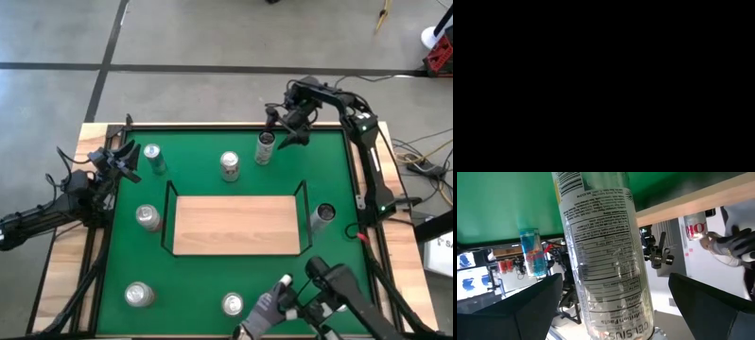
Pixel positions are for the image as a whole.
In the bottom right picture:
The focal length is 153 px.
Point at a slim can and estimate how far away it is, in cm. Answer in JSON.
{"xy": [601, 265], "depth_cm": 9.8}
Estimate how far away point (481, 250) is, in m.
0.53
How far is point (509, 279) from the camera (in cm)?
274.3
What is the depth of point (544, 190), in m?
0.20
